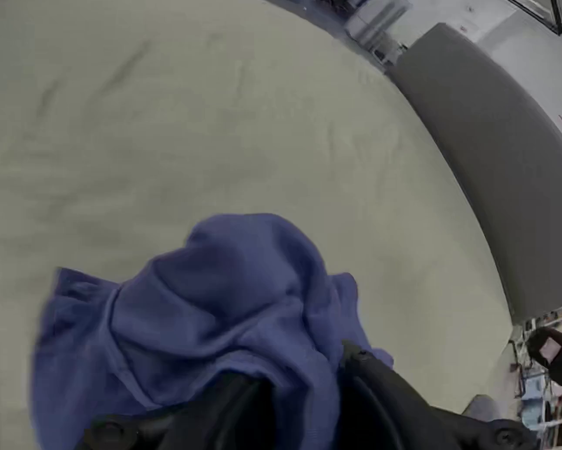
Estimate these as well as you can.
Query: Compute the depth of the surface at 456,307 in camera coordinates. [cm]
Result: Close to 37.4 centimeters.
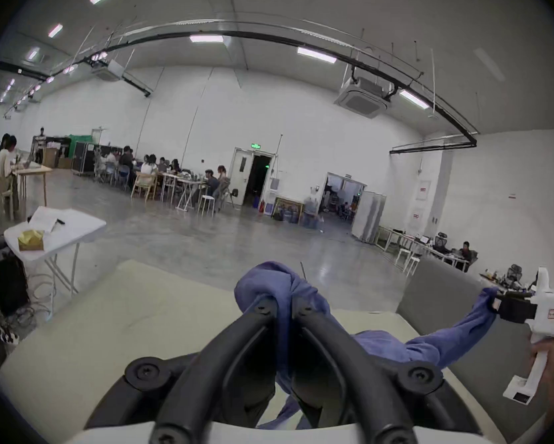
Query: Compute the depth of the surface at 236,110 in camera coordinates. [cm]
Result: Close to 622.4 centimeters.
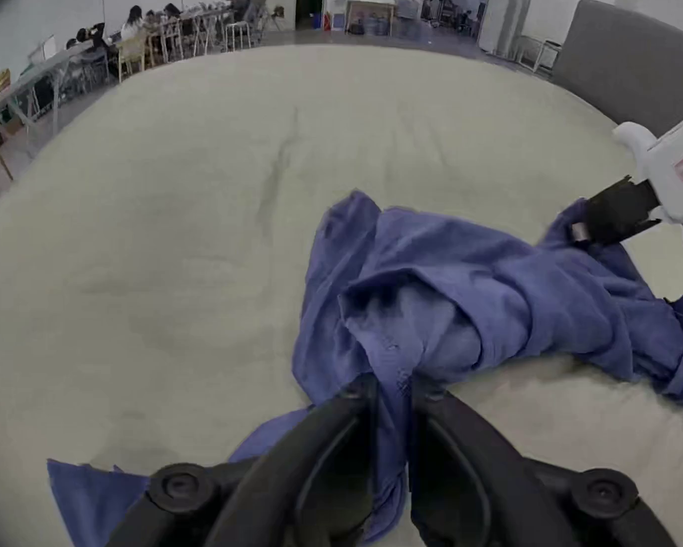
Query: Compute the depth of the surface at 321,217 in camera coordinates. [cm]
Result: Close to 24.9 centimeters.
